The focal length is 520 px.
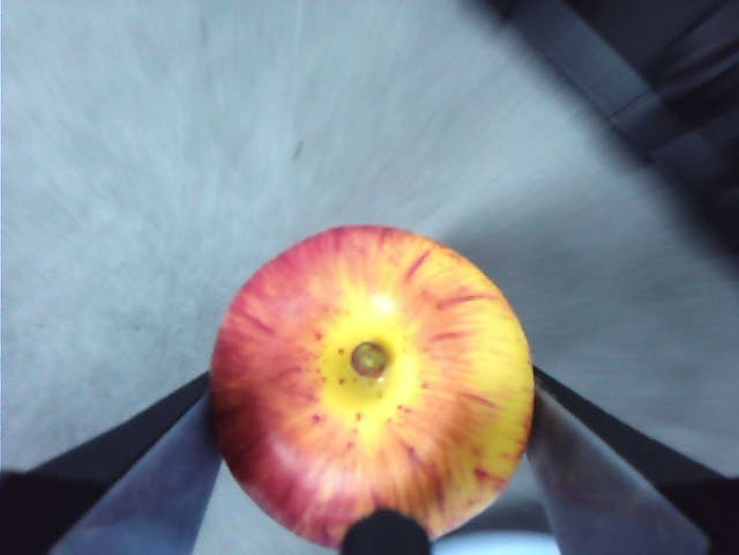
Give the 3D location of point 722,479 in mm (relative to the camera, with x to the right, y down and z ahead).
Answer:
(50, 30, 76)

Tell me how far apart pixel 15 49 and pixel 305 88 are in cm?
13.9

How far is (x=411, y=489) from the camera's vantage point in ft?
0.309

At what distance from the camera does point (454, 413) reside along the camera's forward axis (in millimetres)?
97

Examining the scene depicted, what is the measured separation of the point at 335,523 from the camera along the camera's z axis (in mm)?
95

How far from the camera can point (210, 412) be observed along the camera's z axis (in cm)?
10.7

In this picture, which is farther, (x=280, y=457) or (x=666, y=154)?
(x=666, y=154)

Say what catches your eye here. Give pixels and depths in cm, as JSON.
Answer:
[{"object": "apple", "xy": [372, 382], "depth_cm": 9.9}]

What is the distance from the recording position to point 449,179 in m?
0.232

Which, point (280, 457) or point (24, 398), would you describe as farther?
point (24, 398)

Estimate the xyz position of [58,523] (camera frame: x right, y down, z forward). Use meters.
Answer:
(-0.041, 0.032, 0.066)

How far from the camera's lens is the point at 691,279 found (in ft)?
0.734

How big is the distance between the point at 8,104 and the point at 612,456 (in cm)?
28.2

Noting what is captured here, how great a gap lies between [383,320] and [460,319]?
0.049 ft

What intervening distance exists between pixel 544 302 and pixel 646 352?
0.152 feet

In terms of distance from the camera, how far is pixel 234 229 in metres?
0.231

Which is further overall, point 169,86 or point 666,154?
point 169,86

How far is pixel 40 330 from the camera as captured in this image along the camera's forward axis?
0.744 ft
